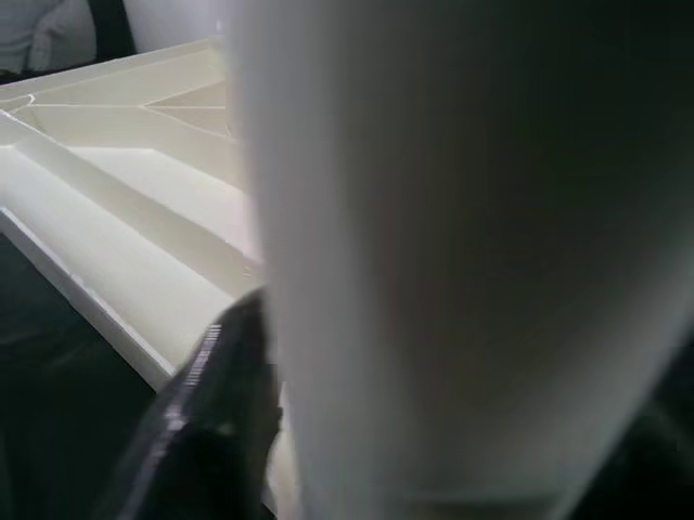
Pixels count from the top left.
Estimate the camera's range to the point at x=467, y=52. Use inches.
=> It's roughly 2.2 inches from the lens.
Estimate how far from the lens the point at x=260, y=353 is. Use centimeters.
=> That's 6.8 centimeters.
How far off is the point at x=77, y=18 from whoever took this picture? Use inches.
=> Close to 33.9 inches.
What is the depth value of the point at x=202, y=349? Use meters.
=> Roughly 0.072 meters from the viewpoint.
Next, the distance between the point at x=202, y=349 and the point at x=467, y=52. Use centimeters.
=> Around 5.9 centimeters.
